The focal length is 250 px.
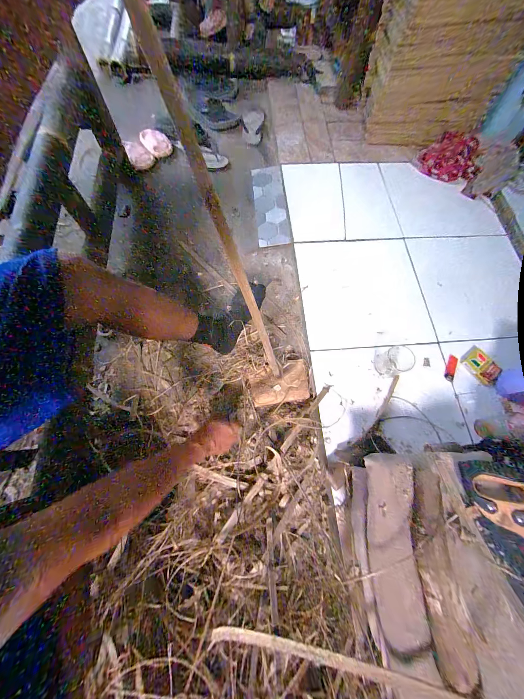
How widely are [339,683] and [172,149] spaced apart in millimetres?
1583

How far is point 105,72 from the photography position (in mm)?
1109

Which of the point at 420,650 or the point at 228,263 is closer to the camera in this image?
the point at 420,650

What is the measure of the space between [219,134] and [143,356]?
1020 millimetres

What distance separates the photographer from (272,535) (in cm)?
57.8

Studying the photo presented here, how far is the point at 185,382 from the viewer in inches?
29.23

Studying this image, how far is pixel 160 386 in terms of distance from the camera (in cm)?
73.7

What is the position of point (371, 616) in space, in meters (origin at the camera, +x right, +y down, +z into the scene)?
(0.210, 0.513, 0.483)

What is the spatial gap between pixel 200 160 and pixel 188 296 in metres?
0.58

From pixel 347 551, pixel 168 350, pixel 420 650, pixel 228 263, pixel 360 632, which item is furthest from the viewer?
pixel 228 263

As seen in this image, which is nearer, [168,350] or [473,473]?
[473,473]

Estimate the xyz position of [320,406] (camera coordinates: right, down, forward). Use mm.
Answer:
(161, 157, 688)

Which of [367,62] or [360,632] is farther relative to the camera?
[367,62]

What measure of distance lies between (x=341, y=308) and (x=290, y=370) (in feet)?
0.88

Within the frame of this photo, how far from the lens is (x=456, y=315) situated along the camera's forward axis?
790 millimetres

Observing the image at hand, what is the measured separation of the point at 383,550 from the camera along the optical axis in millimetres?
459

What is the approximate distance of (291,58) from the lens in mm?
1068

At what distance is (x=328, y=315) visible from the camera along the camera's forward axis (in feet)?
2.58

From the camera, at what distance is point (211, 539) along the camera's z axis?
1.852 ft

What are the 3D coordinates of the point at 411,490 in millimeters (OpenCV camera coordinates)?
(283, 267, 478)

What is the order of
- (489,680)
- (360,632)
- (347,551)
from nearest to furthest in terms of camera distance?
(489,680) < (360,632) < (347,551)

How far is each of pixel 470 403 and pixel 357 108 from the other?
1.17m

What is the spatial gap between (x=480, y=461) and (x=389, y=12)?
1.35 meters
